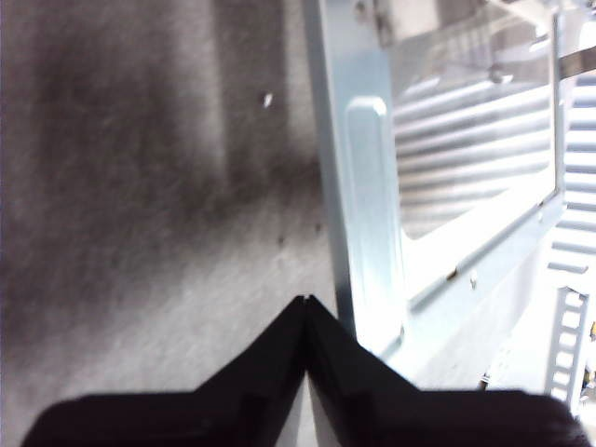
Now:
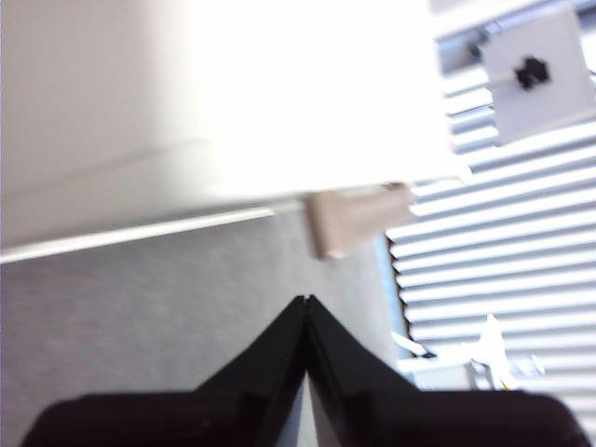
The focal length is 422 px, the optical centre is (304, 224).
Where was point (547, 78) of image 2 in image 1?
out of view
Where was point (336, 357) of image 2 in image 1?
on the gripper
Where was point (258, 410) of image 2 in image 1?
on the gripper
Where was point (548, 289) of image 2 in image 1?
out of view
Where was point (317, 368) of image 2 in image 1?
on the gripper
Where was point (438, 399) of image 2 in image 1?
on the gripper
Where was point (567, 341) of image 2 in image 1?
out of view
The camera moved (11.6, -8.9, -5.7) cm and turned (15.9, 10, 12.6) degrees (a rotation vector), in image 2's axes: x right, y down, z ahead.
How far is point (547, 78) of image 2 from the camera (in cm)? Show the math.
Match in image 1: out of view, so can't triangulate
Estimated depth ≈ 90.2 cm
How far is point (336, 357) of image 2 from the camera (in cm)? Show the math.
Match in image 1: it moves with the camera, so can't triangulate
Estimated depth ≈ 9.1 cm
